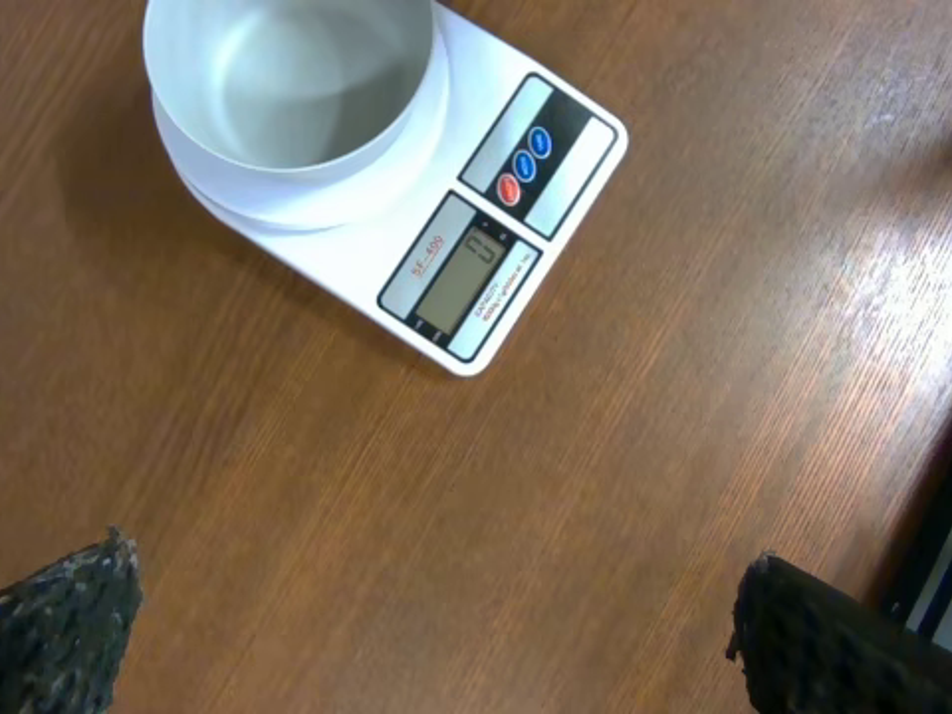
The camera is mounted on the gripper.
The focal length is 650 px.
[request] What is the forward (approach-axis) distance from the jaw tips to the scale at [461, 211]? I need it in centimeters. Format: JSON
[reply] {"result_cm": 24.5}
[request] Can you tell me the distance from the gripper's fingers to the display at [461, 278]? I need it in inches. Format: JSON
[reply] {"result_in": 9.1}
